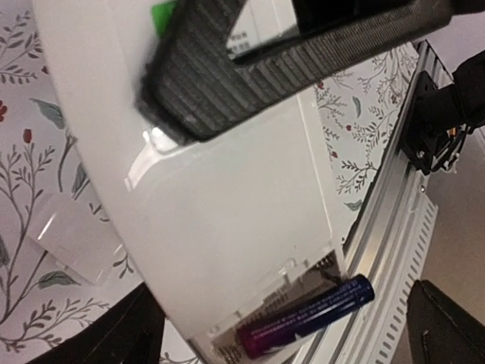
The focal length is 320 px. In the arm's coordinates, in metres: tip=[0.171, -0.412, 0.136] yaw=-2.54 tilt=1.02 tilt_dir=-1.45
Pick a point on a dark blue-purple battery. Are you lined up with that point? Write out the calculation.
Dark blue-purple battery: pixel (302, 321)
Going straight down, the gripper lands at: (286, 303)
Gap right in the picture ≈ -0.002 m
Gap up in the picture ≈ -0.005 m
Picture right, in the arm's axes = (cos(yaw), sin(yaw)) = (cos(-2.54), sin(-2.54)) = (-0.824, -0.566)
Picture up, in the arm's axes = (-sin(yaw), cos(yaw)) = (0.566, -0.824)
Move = gap right × picture right + gap up × picture up = -0.002 × (-0.824, -0.566) + (-0.005) × (0.566, -0.824) = (-0.001, 0.005) m
Target = tip + move = (0.171, -0.412) + (-0.001, 0.005) = (0.170, -0.407) m
Length of the move = √((-0.001)² + 0.005²) = 0.005 m
Lined up (within 0.02 m)? 0.005 < 0.02, so yes
